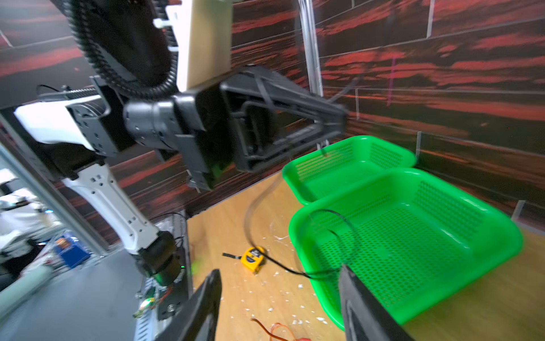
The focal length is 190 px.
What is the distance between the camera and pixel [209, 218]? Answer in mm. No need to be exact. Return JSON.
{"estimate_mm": 724}
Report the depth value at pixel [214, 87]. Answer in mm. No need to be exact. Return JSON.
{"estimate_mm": 122}
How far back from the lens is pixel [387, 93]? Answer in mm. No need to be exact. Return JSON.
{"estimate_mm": 609}
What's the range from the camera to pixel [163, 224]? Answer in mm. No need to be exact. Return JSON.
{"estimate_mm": 757}
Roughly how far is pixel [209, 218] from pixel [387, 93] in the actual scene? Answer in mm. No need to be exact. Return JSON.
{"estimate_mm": 738}
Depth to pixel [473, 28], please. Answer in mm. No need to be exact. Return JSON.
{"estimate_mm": 386}
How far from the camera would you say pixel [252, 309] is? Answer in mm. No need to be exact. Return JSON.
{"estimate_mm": 420}
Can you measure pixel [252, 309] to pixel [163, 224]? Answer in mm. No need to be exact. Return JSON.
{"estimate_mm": 527}
